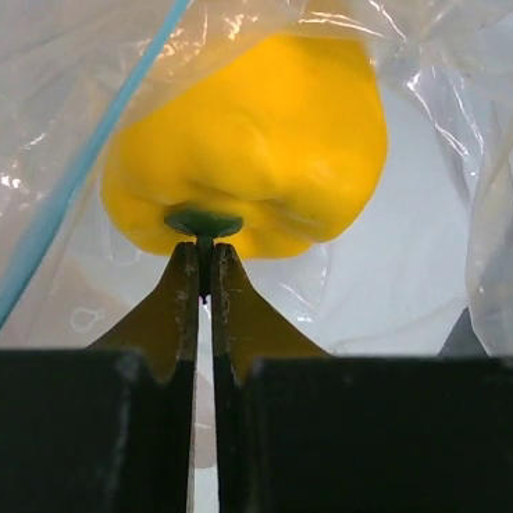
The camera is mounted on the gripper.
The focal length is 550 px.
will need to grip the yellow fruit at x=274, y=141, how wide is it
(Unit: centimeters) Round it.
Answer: roughly 7 cm
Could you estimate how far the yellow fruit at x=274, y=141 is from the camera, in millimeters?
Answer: roughly 124 mm
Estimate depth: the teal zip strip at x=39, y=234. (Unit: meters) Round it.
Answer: roughly 0.24 m
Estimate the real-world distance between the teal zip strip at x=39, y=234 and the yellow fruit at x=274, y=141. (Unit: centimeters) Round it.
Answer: roughly 15 cm
